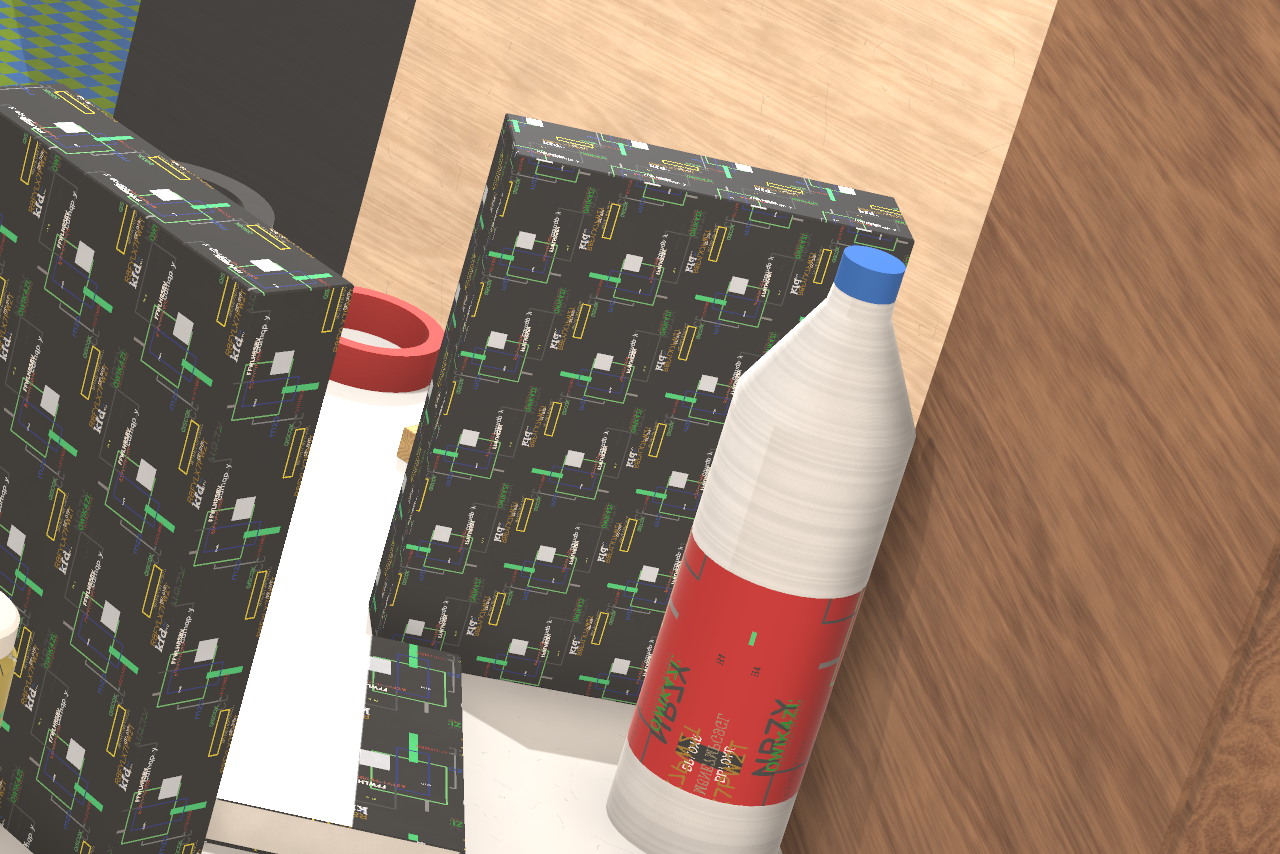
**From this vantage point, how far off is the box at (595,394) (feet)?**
6.8 feet.

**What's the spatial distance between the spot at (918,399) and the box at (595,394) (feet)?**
2.2 feet.

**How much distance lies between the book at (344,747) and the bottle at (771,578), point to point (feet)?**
0.7 feet.

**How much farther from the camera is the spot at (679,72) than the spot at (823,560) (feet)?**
2.7 feet.

